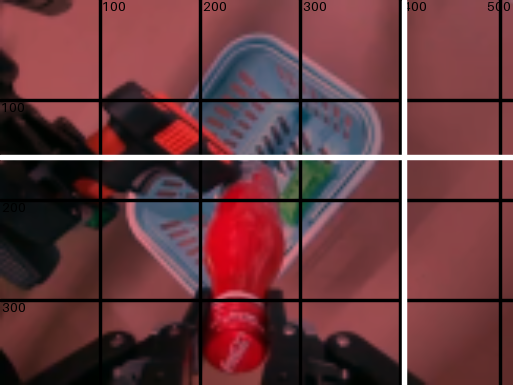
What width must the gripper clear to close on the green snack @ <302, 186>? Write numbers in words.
Five centimetres.

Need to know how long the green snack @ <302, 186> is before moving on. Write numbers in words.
Twelve centimetres.

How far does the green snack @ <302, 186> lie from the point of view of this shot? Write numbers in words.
Fifty centimetres.

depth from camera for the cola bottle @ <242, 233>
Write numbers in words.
Sixteen centimetres.

